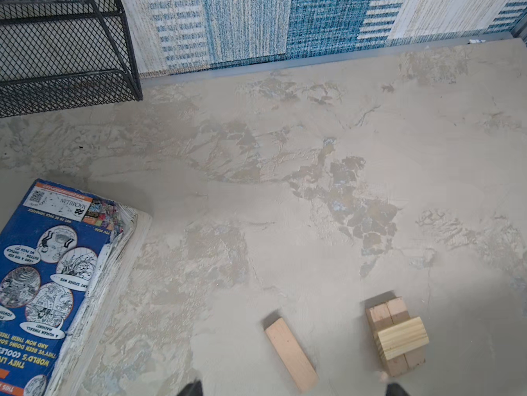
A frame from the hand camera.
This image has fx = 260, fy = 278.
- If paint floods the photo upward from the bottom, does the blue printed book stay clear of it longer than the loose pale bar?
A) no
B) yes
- B
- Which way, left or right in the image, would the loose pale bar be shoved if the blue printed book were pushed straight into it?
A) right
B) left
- A
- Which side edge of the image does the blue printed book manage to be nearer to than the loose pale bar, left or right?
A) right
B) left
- B
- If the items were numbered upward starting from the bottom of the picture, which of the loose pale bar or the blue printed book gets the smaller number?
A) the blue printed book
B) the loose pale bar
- B
